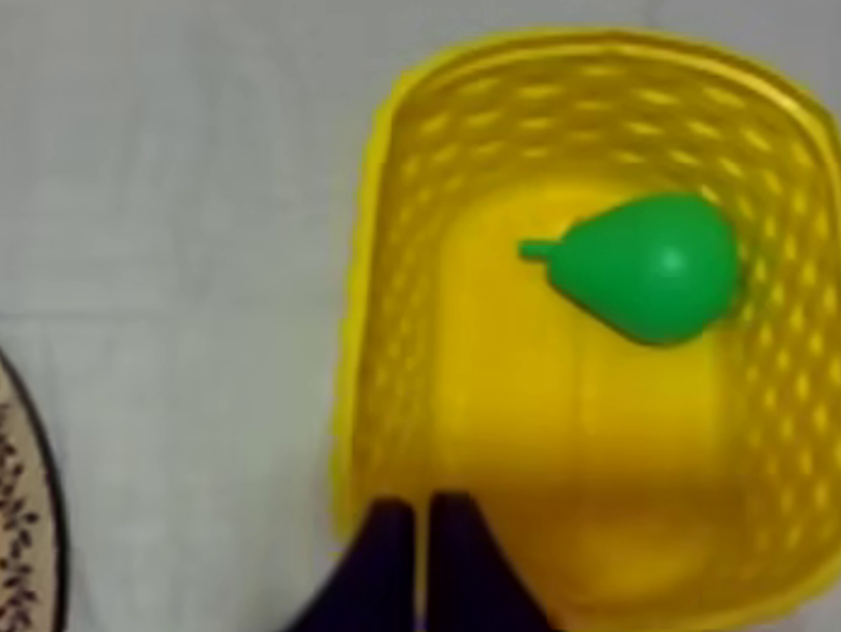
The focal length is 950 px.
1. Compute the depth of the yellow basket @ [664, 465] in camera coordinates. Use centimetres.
Approximately 38.9 centimetres
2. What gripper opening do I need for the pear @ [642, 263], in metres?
Approximately 0.070 metres
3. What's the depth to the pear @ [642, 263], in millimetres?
Approximately 373 millimetres
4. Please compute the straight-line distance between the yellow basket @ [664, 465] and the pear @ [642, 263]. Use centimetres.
Approximately 8.6 centimetres
